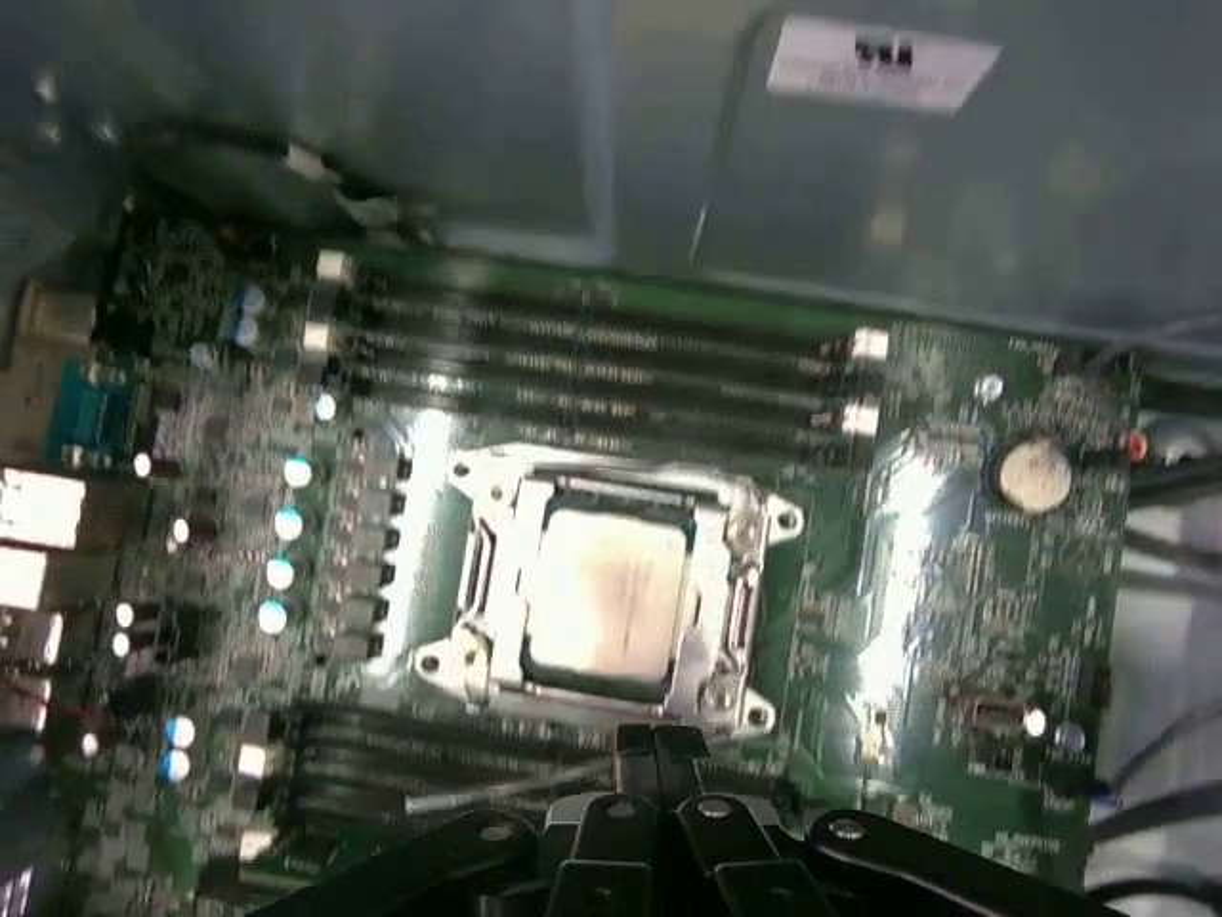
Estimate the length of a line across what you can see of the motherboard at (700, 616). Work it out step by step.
Physical span: about 28.8 cm
Edges: (118, 559), (1106, 657)
Apparent span = sqrt((1106 - 118)^2 + (657 - 559)^2) = 993 px
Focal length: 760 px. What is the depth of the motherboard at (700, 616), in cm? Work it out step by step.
Distance = focal length * physical span / apparent span = 760 * 28.8 / 993 = 22.0 cm
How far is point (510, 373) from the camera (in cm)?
22.1
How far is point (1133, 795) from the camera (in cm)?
22.3
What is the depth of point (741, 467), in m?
0.218
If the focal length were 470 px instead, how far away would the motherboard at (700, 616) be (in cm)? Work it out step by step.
Distance = focal length * physical span / apparent span = 470 * 28.8 / 993 = 13.6 cm
